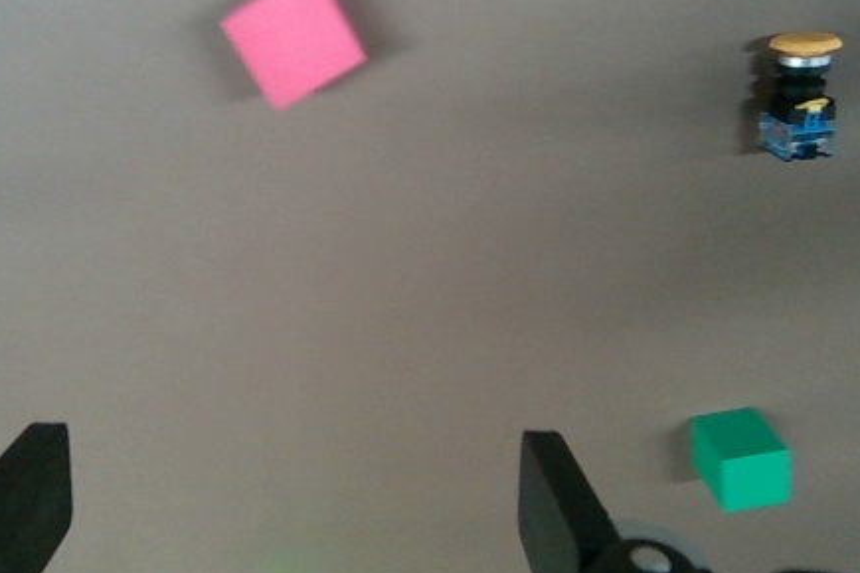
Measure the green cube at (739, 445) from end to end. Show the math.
Physical size ≈ 7.1 cm
Edge pixels: (734, 409), (749, 509)
Apparent size = √((749 - 734)² + (509 - 409)²) = 101 px
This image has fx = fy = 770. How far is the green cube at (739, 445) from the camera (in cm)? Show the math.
Depth = focal length · physical size / apparent size = 770 · 7.1 / 101 = 54.1 cm
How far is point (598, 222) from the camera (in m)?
0.535
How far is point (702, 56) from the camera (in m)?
0.495
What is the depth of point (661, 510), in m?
0.625
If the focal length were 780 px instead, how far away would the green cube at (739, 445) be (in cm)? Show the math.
Depth = focal length · physical size / apparent size = 780 · 7.1 / 101 = 54.8 cm
